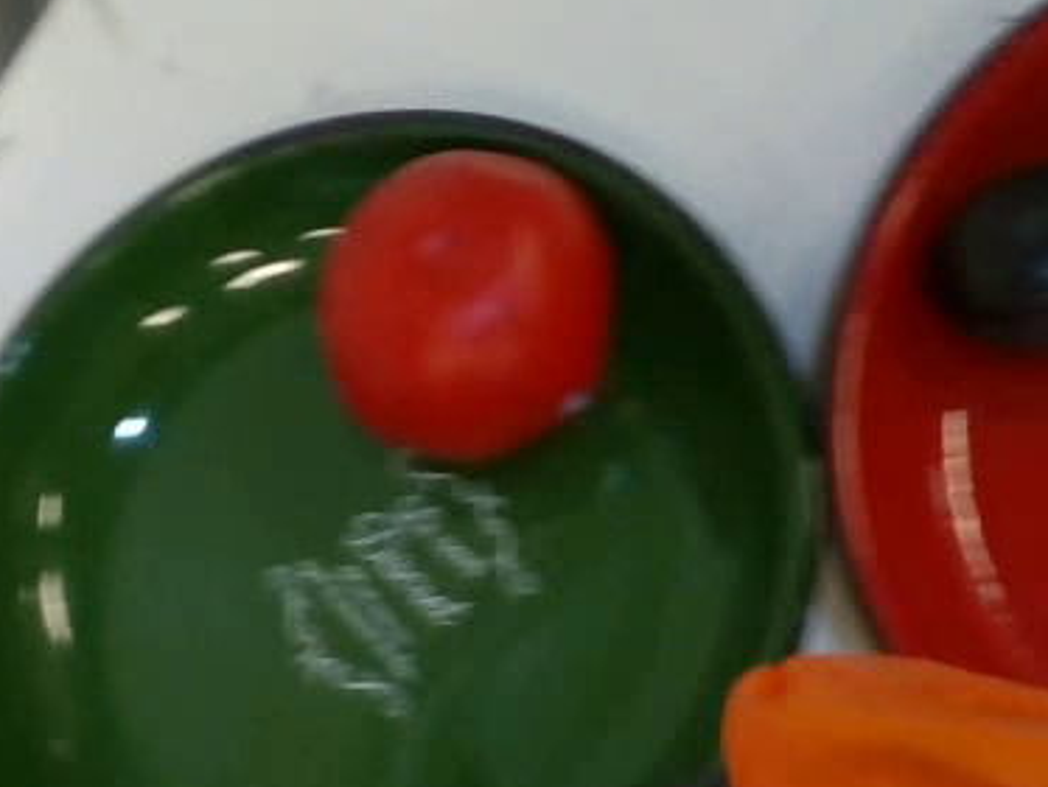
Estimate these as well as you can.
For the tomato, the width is 6.9 centimetres.
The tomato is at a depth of 38.4 centimetres.
